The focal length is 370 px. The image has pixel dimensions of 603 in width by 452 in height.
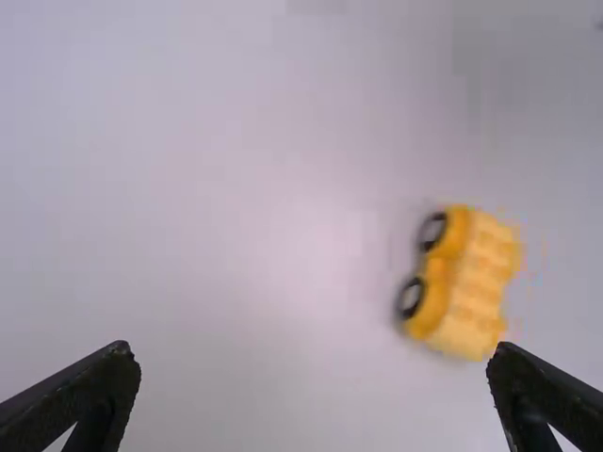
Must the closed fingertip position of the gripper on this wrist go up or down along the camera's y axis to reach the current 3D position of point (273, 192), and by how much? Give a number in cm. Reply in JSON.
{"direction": "up", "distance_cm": 5.9}

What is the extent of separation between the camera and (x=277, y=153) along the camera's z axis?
0.812ft

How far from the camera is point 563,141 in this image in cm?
30.2

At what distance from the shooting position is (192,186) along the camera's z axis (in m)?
0.232

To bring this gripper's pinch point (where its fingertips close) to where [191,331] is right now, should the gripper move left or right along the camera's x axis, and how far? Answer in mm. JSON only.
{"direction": "left", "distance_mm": 70}

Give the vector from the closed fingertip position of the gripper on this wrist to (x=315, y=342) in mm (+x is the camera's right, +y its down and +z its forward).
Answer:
(3, 36, 134)

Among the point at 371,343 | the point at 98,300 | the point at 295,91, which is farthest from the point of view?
the point at 295,91

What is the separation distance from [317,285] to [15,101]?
8.49 inches

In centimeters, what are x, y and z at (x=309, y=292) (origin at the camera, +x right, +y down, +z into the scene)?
(0.0, 4.0, 23.4)

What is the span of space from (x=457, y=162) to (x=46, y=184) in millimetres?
274

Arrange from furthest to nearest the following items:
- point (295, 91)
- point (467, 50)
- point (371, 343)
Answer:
point (467, 50) > point (295, 91) > point (371, 343)

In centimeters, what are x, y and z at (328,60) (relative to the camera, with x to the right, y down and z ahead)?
(1.4, -12.4, 27.0)

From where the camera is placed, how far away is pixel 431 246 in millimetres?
244

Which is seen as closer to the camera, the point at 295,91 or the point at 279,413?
the point at 279,413

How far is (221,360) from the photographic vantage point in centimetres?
21.6

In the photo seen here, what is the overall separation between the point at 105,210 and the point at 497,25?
13.31 inches

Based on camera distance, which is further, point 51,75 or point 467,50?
point 467,50

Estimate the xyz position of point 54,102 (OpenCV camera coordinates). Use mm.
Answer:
(-157, -79, 224)

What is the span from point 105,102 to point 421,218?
22.3 cm

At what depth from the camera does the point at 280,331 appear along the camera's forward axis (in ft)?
0.740

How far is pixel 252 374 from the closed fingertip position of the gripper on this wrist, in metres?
0.138

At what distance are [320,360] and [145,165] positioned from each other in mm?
163

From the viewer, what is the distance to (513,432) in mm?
84

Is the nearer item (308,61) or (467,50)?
(308,61)

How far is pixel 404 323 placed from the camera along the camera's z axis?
239 millimetres

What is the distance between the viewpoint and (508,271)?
23.0 centimetres

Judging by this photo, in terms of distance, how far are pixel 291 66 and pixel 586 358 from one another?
30.3 centimetres
